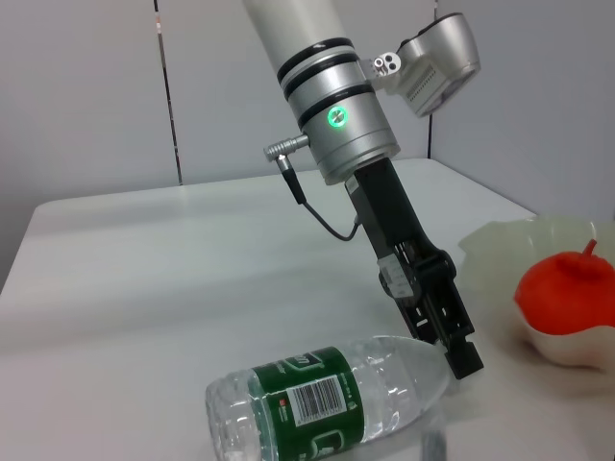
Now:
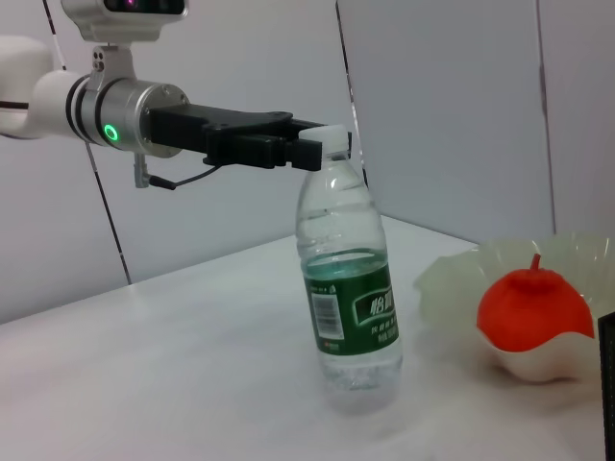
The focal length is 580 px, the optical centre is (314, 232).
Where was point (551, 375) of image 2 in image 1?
[578, 361]
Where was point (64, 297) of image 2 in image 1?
[117, 185]
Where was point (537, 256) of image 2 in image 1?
[593, 242]
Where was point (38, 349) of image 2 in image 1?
[88, 231]
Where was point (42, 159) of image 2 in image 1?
[114, 46]
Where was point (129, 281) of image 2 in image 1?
[181, 180]
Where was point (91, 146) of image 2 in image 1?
[163, 40]
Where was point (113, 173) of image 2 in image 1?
[181, 72]
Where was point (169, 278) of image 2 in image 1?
[218, 186]
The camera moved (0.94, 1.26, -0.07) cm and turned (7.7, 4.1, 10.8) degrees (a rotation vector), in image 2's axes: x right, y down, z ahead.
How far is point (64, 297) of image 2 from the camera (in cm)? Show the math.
Same point in image 1: (117, 185)
Lens distortion: small
Corrected for the turn = (117, 185) rotated by (-7.7, -4.1, -10.8) degrees = (71, 305)
Parallax in y = 305 - 297 = 8 px, too small to triangulate
Estimated depth: about 82.7 cm
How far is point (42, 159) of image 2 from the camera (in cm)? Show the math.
Same point in image 1: (114, 46)
Lens distortion: small
Corrected for the turn = (114, 46) rotated by (-7.7, -4.1, -10.8) degrees = (49, 168)
Parallax in y = 168 - 159 = 9 px, too small to triangulate
Estimated depth: about 77.7 cm
